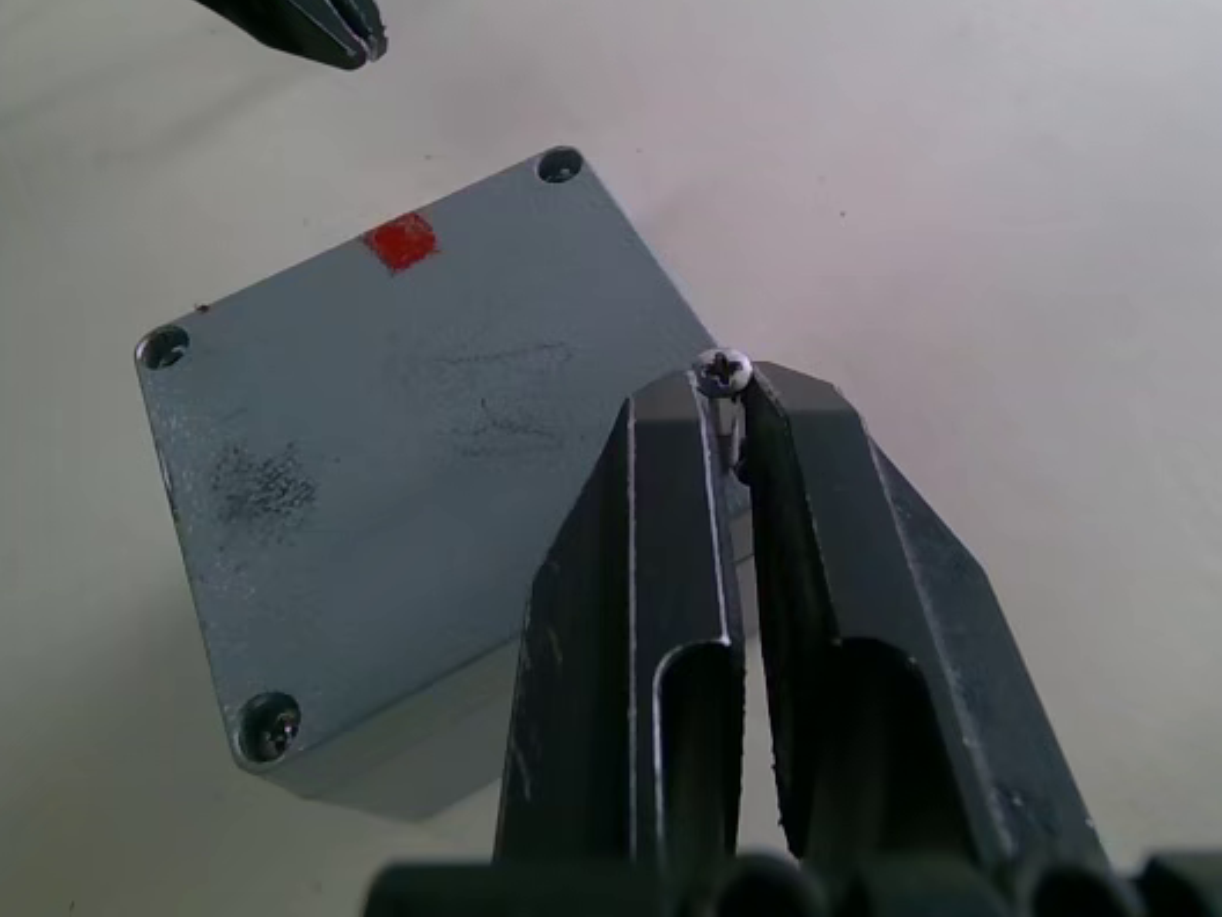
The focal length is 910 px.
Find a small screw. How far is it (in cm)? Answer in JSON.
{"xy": [725, 371], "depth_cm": 11.1}
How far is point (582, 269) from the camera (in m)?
0.126
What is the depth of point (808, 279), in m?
0.189
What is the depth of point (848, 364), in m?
0.176
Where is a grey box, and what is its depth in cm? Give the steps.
Position in the image: (380, 420)
Edge pixels: (190, 583), (700, 351)
Apparent span = √((700 − 190)² + (583 − 351)²) = 560 px
Actual span ≈ 6.8 cm
Depth = focal length × actual span / apparent span = 910 × 6.8 / 560 = 11.1 cm
